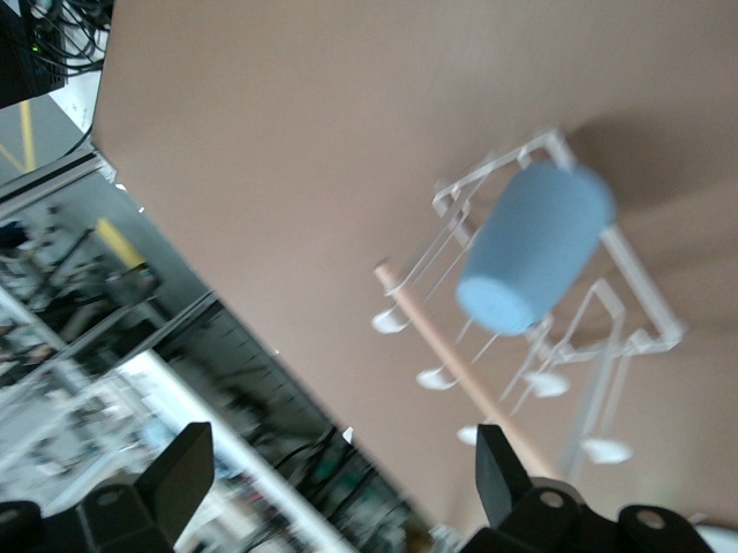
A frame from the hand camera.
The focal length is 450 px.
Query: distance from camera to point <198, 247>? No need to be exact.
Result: 83 centimeters
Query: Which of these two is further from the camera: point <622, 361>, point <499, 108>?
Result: point <622, 361>
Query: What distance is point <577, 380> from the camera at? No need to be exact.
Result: 51 centimeters
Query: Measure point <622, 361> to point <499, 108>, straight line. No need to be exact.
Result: 29 centimeters
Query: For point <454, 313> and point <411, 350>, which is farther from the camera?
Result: point <411, 350>
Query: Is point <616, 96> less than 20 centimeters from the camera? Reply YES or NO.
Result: NO
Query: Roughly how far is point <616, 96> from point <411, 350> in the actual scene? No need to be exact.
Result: 44 centimeters
